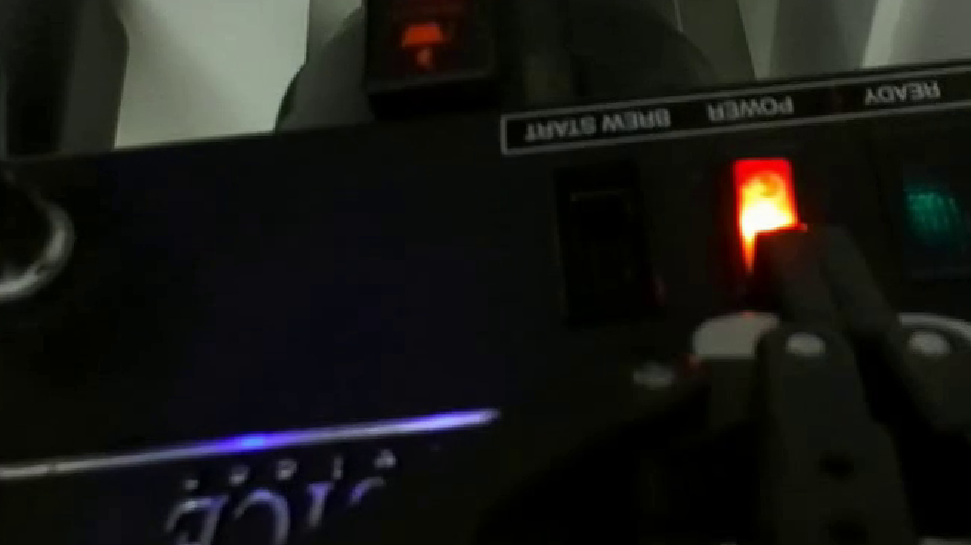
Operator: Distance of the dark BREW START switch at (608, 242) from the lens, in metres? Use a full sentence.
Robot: In camera coordinates, the dark BREW START switch at (608, 242) has a depth of 0.19 m.
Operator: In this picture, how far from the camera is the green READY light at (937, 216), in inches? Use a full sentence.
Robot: Measured from the camera, the green READY light at (937, 216) is 7 in away.
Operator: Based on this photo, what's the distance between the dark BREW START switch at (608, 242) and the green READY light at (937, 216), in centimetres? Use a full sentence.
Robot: From the dark BREW START switch at (608, 242) to the green READY light at (937, 216) it is 6 cm.
